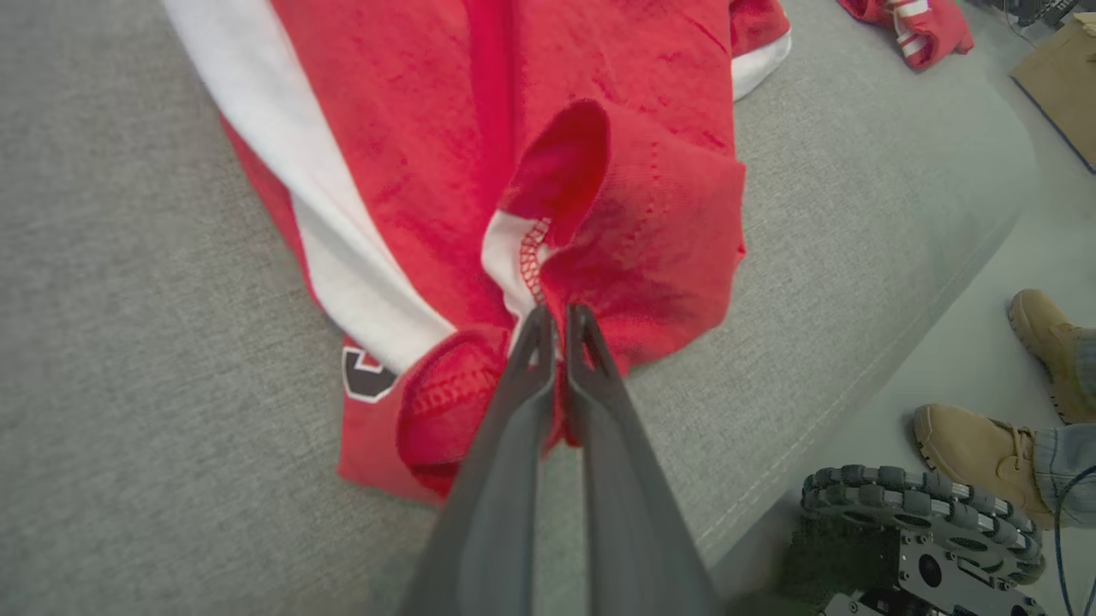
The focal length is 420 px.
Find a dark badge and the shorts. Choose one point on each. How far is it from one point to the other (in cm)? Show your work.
Dark badge: at (366, 376), depth ≈ 10.1 cm
Shorts: at (411, 128), depth ≈ 11.3 cm
Offset in the image plane ≈ 6.6 cm
Depth offset = 11.3 - 10.1 = 1.2 cm
Distance = √(offset in the image plane² + depth offset²) = √(6.6² + 1.2²) = 6.7 cm
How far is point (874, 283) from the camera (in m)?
0.193
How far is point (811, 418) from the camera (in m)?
0.156
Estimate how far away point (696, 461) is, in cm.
13.1
